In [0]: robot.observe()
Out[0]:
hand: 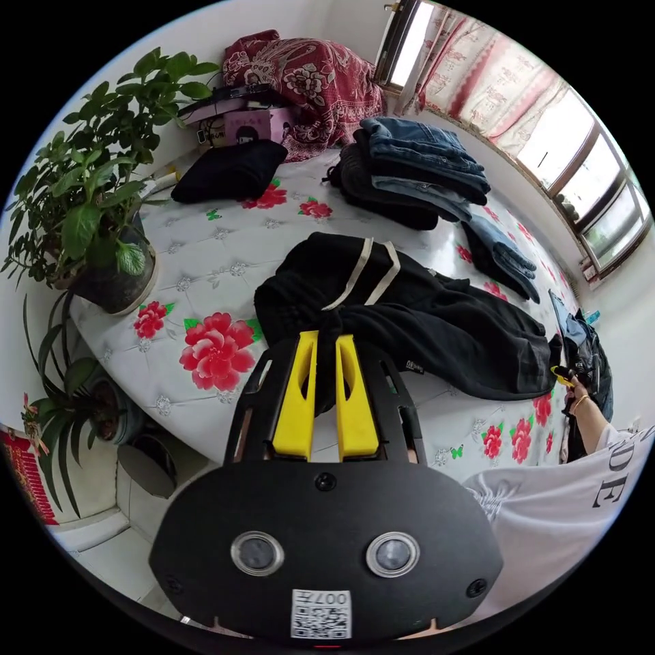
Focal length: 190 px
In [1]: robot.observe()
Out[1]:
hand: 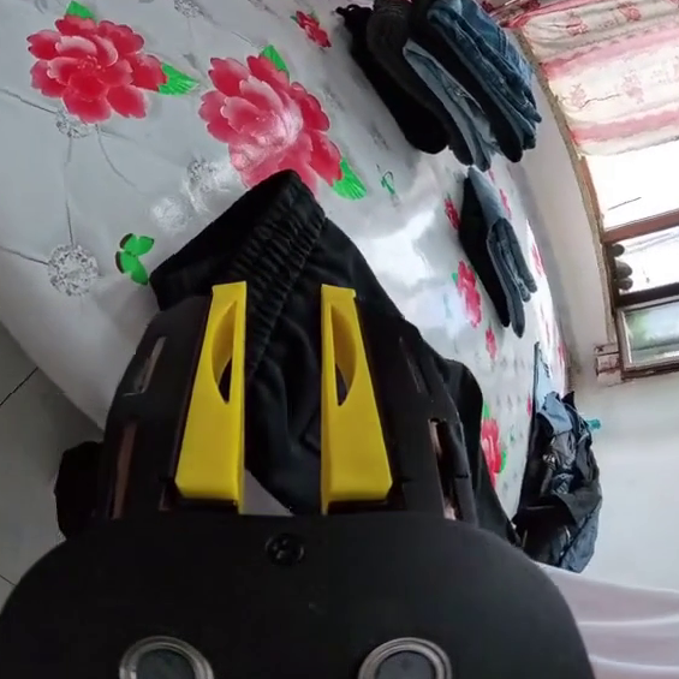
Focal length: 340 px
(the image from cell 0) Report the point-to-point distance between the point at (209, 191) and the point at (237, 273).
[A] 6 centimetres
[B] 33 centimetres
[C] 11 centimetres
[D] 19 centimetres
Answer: [B]
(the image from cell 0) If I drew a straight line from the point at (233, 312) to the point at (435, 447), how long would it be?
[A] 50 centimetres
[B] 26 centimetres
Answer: [A]
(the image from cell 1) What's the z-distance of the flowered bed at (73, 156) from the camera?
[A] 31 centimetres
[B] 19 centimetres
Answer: [B]
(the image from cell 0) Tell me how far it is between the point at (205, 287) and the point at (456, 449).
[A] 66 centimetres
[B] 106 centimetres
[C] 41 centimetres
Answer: [A]
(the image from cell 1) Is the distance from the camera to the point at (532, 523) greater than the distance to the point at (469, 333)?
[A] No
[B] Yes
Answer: [B]
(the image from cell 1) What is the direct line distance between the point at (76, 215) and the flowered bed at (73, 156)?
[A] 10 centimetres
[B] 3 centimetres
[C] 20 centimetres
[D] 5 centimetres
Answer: [D]
